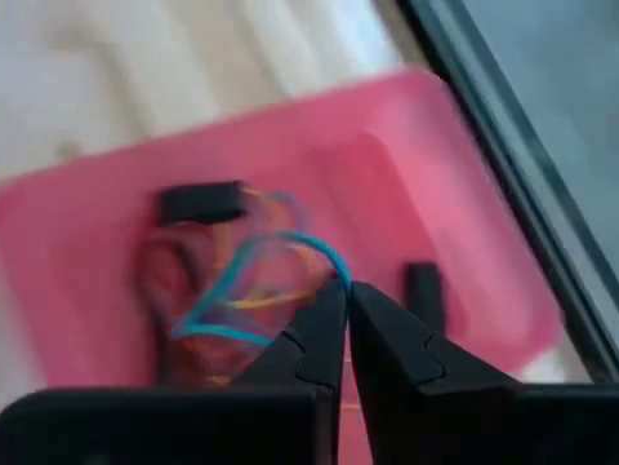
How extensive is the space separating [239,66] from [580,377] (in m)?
0.352

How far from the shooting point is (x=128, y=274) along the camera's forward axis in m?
0.243

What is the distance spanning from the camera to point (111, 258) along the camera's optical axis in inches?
9.55

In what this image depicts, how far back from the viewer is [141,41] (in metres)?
0.282

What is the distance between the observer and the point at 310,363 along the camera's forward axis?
0.064 meters

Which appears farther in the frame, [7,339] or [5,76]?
[5,76]

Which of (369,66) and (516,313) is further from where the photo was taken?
(369,66)

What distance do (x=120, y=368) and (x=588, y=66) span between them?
1.860 metres

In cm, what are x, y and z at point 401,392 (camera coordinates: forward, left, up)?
(6.5, -1.4, -2.5)

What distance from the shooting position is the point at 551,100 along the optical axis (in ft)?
4.674

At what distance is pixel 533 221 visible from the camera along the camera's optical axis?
33.0 centimetres

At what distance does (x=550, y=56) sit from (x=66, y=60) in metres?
1.663

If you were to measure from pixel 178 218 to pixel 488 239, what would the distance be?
222mm

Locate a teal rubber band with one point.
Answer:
(241, 280)

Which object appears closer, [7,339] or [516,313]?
[7,339]

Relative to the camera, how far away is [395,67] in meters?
0.345

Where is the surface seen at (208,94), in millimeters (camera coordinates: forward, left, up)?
(287, 69, 94)

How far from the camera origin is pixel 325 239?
285 millimetres
